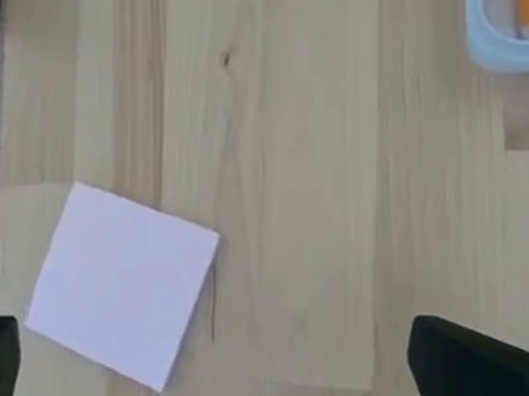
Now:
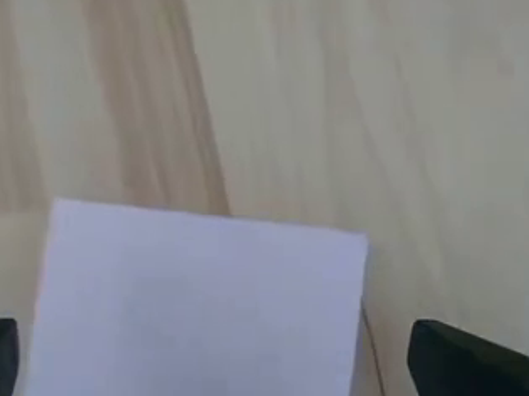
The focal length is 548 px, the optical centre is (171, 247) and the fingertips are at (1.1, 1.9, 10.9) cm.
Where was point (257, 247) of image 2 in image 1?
[166, 227]
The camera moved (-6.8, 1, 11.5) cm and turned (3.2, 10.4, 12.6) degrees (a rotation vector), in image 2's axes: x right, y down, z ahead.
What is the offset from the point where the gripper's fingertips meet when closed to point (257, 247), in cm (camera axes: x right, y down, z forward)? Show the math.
In image 1: (166, 227)
Lens distortion: small
Corrected for the turn = (166, 227) rotated by (-3.2, -10.4, -12.6) degrees = (65, 270)
Parallax in x = 65 − 257 = -192 px
Pixels from centre = 65 − 171 = -106 px
Depth = (focal length × move right − pixels from centre × move ahead) ÷ parallax = (548 × (-6.8) − (-106) × 11.5) ÷ (-192) = (-3726.4 − (-1219)) ÷ (-192) = -2507.4 ÷ (-192) = 13.1 cm
Right of the camera = (x − centre x) × depth ÷ focal length = (257 − 171) × 13.1 ÷ 548 = 2.1 cm
Down from the camera = (y − centre y) × depth ÷ focal length = (247 − 247) × 13.1 ÷ 548 = 0.0 cm
Offset = (right, down, depth) − fingertips = (2.1, 0.0, 13.1) − (1.1, 1.9, 10.9) = (1.0, -1.9, 2.2) cm
Between the fingers? no
